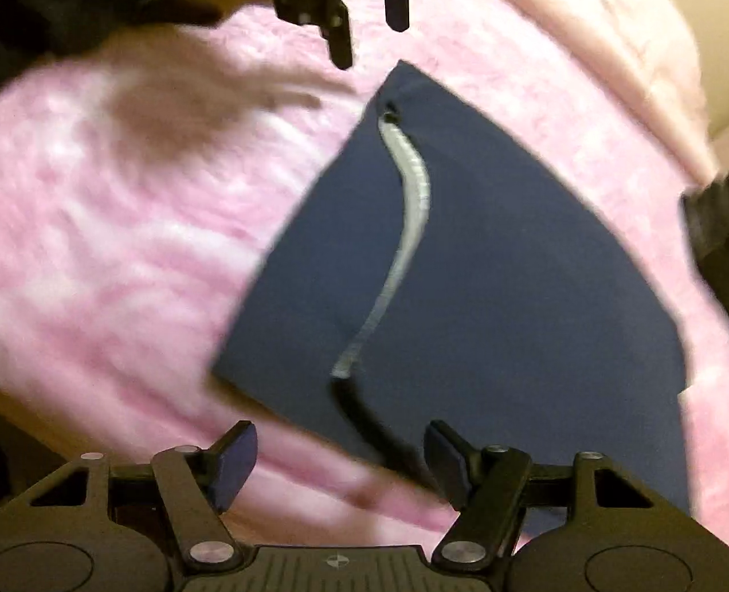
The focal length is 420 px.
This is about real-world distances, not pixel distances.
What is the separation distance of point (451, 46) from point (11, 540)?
1.647 feet

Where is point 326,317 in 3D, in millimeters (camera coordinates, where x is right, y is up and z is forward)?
(-17, -9, 186)

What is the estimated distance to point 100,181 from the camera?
0.159m

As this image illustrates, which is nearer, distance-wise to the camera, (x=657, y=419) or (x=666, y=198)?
(x=657, y=419)

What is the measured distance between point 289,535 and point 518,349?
0.544 ft

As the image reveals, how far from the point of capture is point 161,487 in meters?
0.068

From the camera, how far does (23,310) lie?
12.3cm

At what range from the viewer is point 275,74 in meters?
0.242

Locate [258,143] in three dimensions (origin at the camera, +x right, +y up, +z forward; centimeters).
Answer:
(-5.5, 8.2, 21.0)

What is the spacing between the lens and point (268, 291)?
0.584ft

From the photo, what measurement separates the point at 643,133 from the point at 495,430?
96.9 centimetres

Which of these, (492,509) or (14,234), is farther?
(14,234)

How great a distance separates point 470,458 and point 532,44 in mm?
754

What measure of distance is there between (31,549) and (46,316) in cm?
11.8

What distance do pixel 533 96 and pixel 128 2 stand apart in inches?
17.80

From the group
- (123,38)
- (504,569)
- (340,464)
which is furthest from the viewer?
(123,38)

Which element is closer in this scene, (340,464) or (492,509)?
(492,509)

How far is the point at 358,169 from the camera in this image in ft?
0.772

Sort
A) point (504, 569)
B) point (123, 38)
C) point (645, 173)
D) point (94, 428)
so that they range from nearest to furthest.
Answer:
point (504, 569) → point (94, 428) → point (123, 38) → point (645, 173)

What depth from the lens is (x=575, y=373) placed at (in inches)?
10.24

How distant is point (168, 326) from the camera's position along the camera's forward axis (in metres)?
0.151

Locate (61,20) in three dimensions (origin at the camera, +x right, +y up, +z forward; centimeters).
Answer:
(-17.5, 17.0, 16.2)

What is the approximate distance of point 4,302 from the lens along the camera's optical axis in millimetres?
120
